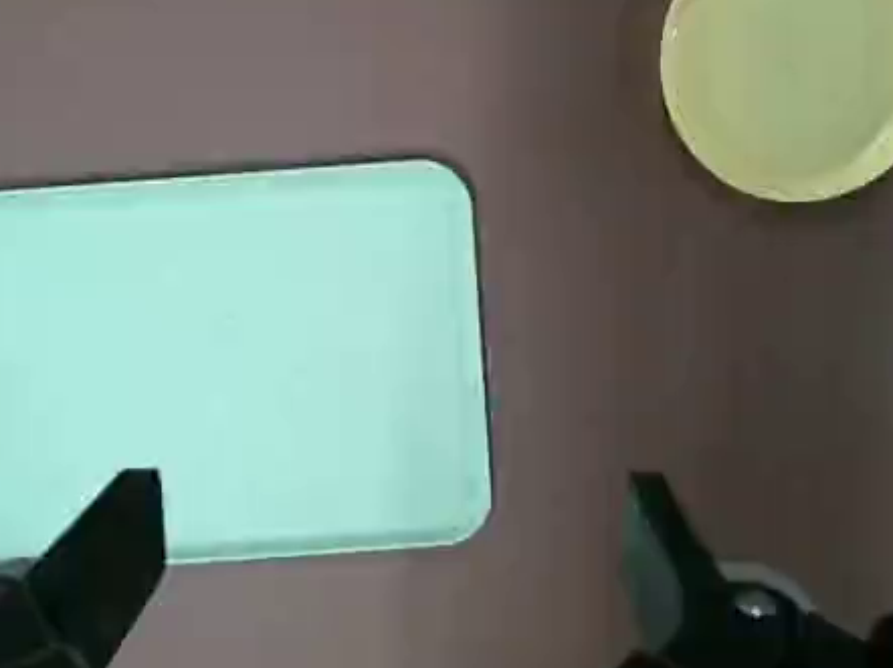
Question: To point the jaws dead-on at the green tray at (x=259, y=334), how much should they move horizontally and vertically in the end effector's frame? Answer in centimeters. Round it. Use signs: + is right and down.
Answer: -12, 7

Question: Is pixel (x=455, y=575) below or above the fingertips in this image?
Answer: below

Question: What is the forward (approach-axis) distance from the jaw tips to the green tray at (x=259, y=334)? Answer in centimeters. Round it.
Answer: 37

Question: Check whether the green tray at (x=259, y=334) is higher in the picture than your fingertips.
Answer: yes

